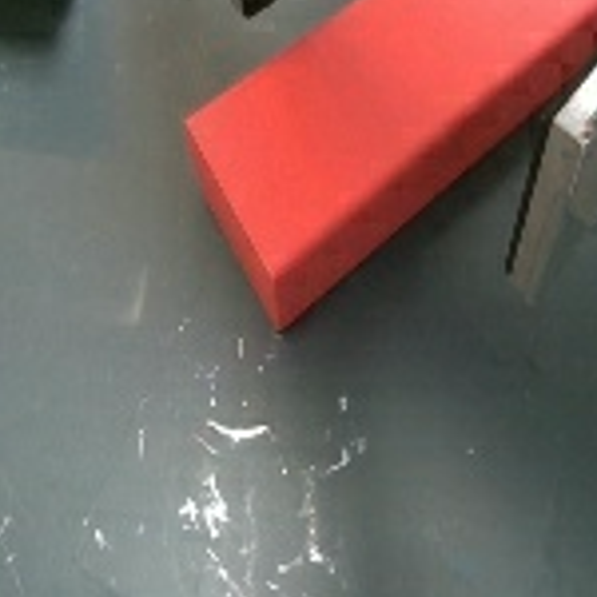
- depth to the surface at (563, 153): 11cm
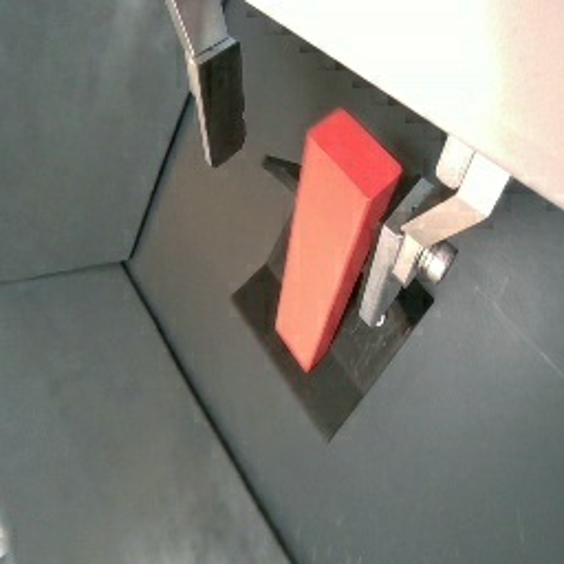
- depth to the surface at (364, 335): 27cm
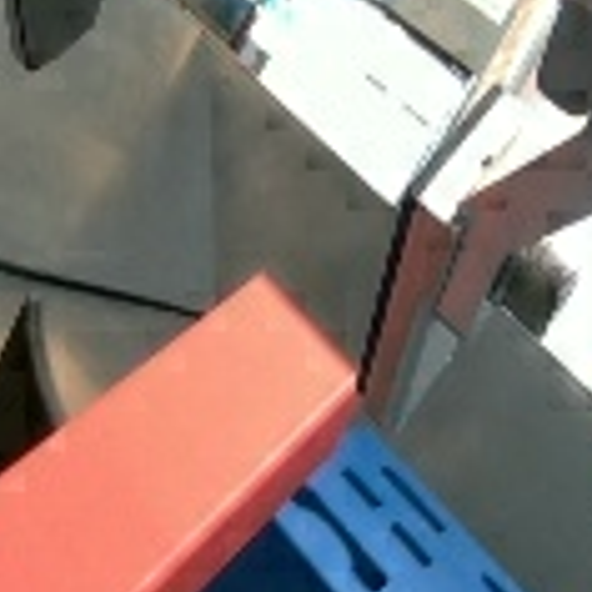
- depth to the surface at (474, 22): 262cm
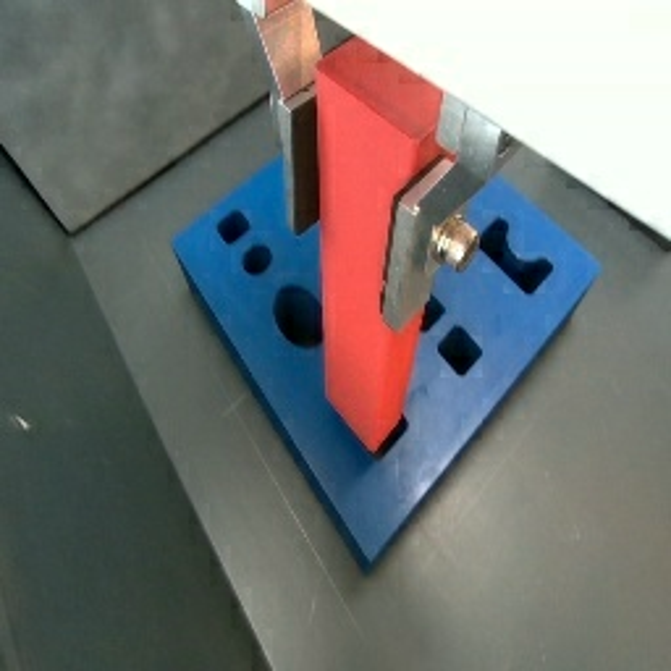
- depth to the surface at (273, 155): 42cm
